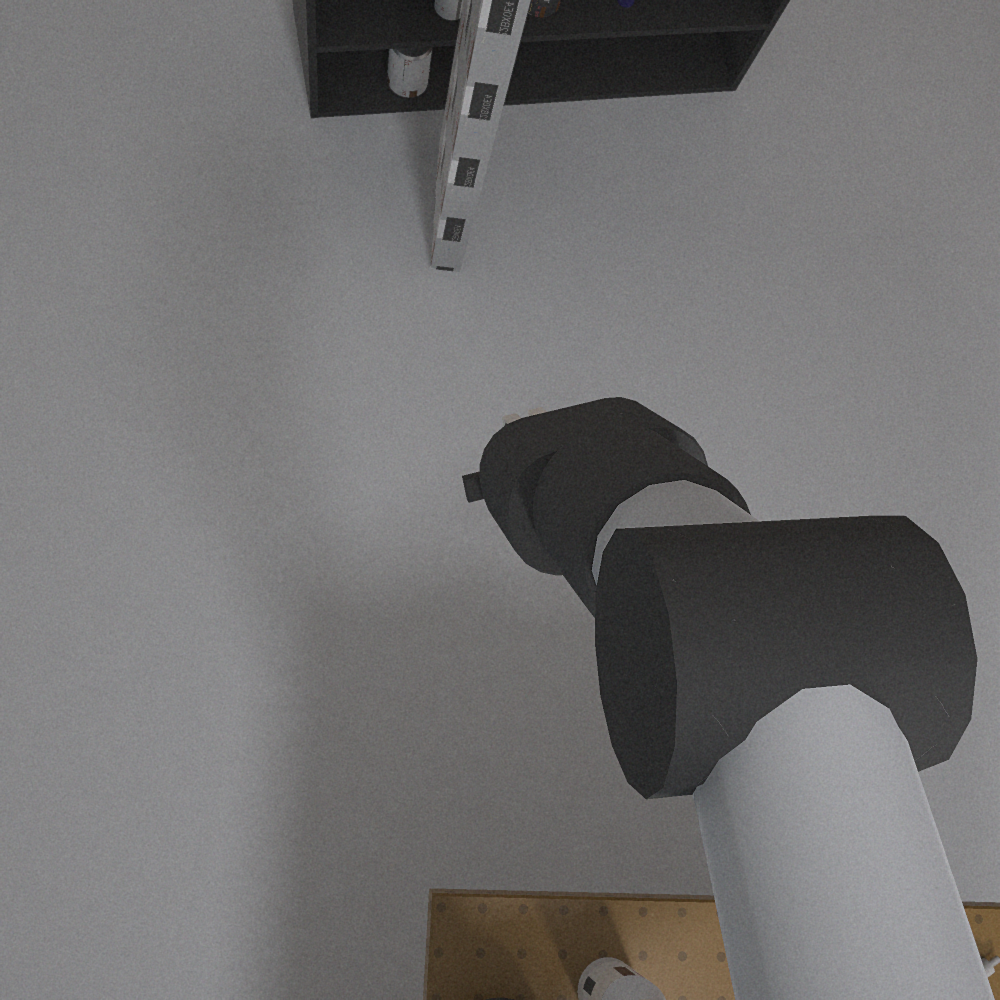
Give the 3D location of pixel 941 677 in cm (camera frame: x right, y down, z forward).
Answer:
(10.5, 4.2, 23.8)

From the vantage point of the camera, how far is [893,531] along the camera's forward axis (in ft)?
0.842

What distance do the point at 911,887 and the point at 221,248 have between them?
66.34 inches

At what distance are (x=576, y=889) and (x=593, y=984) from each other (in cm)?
87.6

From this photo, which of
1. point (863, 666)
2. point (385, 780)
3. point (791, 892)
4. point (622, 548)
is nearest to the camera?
point (791, 892)

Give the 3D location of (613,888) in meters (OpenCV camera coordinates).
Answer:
(0.177, 0.606, 1.558)

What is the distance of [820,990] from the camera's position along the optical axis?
0.201 meters

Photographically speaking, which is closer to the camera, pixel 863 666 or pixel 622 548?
pixel 863 666

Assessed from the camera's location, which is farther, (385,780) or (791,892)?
(385,780)

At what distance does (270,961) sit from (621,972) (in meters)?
0.929

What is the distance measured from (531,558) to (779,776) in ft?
0.582

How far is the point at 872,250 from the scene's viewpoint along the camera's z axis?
75.61 inches

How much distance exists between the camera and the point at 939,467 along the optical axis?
182.9 cm

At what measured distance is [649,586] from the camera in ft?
0.794

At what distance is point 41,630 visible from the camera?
4.979ft

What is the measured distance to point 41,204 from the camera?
168.1 cm

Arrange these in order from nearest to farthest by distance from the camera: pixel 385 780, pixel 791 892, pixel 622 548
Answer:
pixel 791 892
pixel 622 548
pixel 385 780

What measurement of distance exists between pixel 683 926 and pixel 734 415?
1.162 meters

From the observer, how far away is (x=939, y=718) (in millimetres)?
240

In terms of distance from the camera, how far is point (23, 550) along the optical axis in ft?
5.058

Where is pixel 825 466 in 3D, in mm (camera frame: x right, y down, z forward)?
(584, -60, 1793)

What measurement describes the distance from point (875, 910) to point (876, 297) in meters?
1.867
